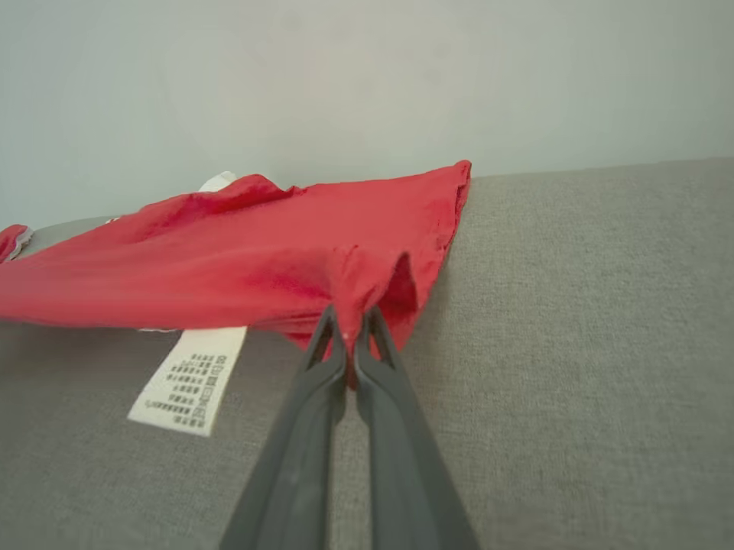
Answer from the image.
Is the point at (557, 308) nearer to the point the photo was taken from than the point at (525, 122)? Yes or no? Yes.
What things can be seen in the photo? A red cloth with a white printed tag, a gripper's two grey jaws, a grey surface and a pale wall.
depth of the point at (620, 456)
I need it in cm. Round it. Approximately 14 centimeters.
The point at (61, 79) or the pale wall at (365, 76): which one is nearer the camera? That's the pale wall at (365, 76).
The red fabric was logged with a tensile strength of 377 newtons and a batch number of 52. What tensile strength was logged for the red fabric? 377 newtons
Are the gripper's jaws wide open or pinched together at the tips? Pinched together
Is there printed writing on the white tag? Yes, there is.
